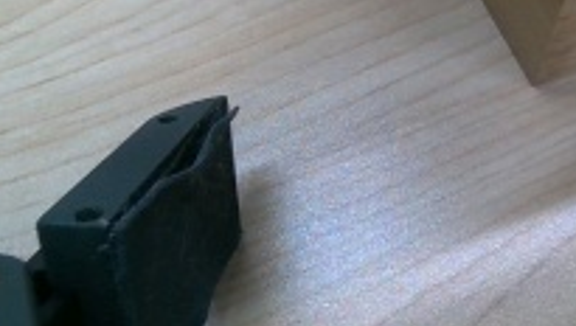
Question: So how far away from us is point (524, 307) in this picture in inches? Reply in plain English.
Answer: Looks like 3.7in.

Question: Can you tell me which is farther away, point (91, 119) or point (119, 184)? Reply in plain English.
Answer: Point (91, 119), by depth.

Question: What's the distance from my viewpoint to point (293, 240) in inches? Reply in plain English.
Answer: Roughly 4.1in.

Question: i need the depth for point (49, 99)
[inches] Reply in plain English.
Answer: I'd estimate 4.9in.

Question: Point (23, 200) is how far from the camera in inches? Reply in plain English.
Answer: About 4.6in from the camera.

